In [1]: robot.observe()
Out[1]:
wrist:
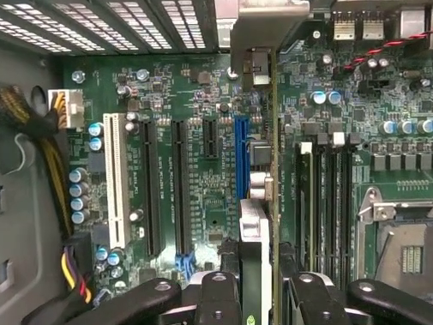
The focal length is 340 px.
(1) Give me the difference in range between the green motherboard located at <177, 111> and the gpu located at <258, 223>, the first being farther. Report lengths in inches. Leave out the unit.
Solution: 3.4
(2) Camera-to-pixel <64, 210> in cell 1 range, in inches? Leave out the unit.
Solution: 9.0
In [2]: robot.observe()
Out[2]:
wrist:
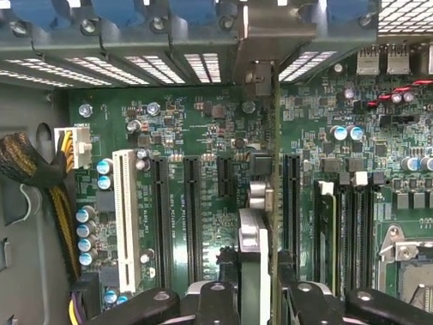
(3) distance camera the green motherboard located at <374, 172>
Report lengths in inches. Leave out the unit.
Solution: 7.7
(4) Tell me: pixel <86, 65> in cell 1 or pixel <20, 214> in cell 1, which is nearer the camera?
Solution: pixel <20, 214> in cell 1
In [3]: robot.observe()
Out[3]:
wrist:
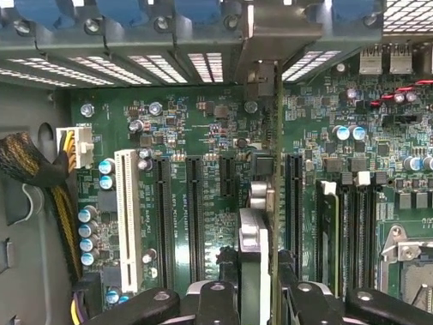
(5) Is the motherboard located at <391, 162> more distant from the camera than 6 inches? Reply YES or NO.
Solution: YES
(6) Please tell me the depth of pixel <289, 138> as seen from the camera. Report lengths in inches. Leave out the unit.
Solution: 8.3
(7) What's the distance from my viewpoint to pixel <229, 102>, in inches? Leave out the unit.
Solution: 8.2
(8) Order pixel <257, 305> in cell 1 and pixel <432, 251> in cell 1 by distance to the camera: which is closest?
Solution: pixel <257, 305> in cell 1
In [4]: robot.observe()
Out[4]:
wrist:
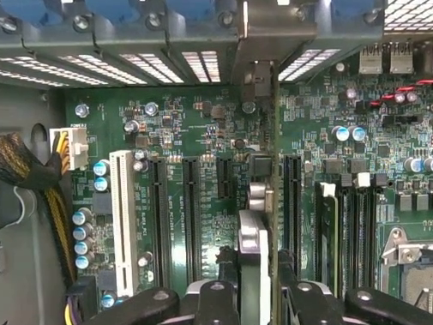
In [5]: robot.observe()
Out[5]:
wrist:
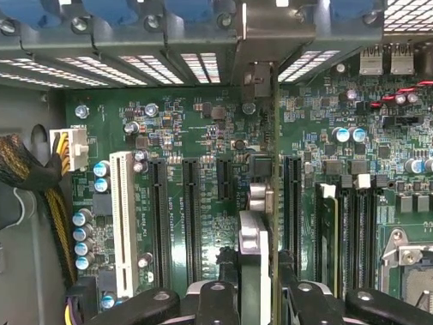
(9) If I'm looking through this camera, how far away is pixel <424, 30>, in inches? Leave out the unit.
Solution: 6.2
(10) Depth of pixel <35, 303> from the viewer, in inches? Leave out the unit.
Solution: 7.5
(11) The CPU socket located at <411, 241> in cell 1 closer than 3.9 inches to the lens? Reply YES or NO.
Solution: NO
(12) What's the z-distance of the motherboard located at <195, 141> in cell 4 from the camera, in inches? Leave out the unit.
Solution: 8.2
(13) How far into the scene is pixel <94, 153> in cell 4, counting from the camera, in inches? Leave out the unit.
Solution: 8.3
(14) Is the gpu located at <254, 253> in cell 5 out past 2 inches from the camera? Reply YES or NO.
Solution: YES
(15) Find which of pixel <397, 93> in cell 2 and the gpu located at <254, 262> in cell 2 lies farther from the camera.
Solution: pixel <397, 93> in cell 2
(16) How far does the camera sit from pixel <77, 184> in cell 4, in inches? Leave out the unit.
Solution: 8.4
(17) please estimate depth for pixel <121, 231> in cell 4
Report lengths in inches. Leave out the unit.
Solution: 8.1
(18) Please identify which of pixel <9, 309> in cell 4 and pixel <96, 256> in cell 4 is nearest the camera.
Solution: pixel <9, 309> in cell 4
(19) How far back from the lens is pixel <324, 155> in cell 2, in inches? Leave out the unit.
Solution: 8.3
